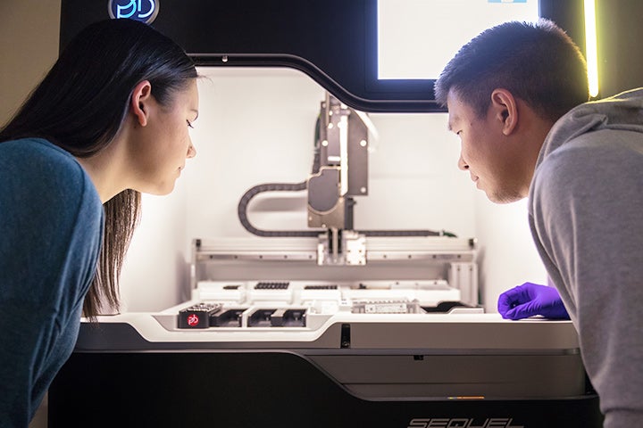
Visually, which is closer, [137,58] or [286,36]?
[137,58]

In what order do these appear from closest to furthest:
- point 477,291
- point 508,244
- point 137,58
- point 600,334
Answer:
point 600,334 < point 137,58 < point 508,244 < point 477,291

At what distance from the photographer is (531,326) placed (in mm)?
1145

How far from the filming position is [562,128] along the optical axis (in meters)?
0.80

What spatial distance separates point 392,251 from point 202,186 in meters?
1.21

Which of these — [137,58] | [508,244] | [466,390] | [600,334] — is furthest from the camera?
[508,244]

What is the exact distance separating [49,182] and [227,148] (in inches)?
87.5

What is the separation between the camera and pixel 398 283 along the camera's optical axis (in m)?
2.54

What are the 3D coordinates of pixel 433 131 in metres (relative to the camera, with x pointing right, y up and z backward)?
(0.68, 0.50, -2.91)

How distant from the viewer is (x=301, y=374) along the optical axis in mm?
1104

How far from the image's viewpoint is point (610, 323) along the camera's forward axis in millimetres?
637

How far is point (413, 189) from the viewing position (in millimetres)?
2904

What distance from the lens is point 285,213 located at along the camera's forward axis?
9.62 ft

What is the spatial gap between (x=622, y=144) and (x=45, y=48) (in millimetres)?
1352

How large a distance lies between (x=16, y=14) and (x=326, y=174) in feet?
4.61

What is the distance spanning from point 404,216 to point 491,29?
190cm

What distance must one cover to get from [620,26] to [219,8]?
1060 millimetres

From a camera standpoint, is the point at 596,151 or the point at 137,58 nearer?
the point at 596,151

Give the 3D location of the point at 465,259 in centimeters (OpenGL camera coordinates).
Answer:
(75, -24, -251)

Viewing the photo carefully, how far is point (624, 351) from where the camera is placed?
0.62 m

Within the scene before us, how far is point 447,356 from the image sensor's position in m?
1.14

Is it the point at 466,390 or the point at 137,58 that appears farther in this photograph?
the point at 466,390

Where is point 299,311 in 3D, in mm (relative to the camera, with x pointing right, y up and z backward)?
(-72, -320, -1572)
